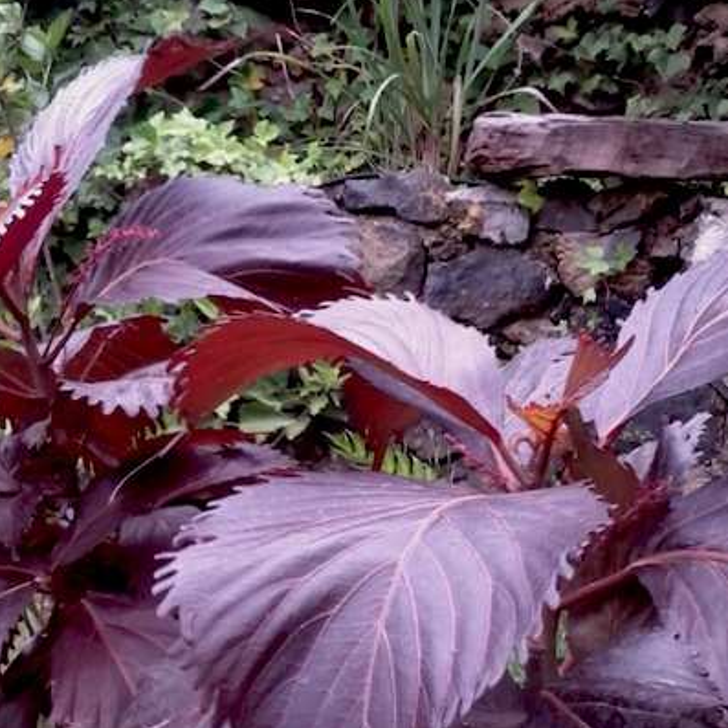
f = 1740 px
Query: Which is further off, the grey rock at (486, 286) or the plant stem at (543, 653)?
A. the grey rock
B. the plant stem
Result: A.
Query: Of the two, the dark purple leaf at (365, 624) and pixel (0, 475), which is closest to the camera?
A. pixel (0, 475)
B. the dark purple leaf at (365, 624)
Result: B.
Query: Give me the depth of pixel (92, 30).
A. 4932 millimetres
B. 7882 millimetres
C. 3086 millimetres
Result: C.
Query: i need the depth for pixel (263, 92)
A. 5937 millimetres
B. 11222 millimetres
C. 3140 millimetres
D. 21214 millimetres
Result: C.
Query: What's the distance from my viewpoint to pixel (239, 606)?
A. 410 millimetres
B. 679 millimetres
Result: B.
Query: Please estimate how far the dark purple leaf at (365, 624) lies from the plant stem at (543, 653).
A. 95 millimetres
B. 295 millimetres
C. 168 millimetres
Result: C.
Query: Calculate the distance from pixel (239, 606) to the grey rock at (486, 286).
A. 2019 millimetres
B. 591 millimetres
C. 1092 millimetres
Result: A.
